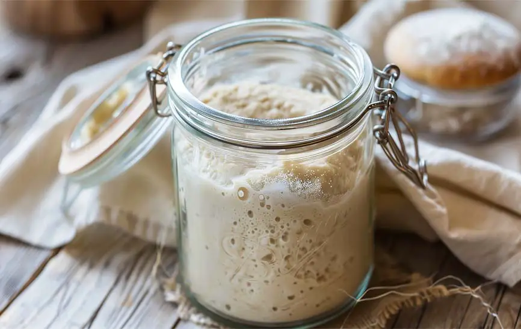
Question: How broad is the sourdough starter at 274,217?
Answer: roughly 89 millimetres

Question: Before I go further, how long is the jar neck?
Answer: 99 millimetres or so.

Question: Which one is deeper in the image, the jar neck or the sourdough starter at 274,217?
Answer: I think the jar neck.

